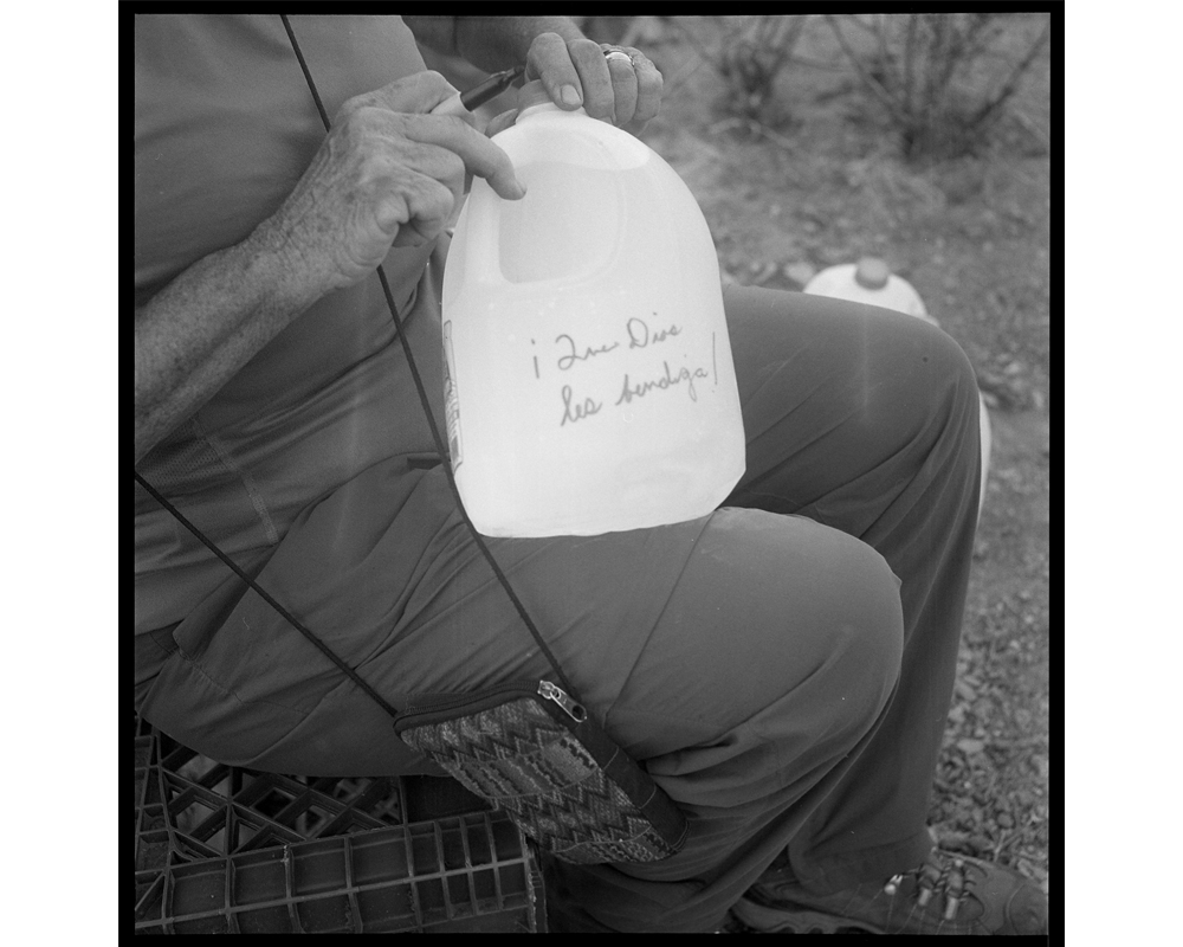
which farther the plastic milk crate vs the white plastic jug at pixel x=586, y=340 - The plastic milk crate.
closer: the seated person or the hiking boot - The seated person.
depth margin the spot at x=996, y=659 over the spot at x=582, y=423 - 491 mm.
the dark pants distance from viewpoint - 961 mm.
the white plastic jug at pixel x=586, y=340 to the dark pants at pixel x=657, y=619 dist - 169 mm.
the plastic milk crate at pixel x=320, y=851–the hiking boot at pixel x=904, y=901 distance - 426 mm.
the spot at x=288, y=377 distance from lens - 993 mm.
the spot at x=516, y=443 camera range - 912 mm.
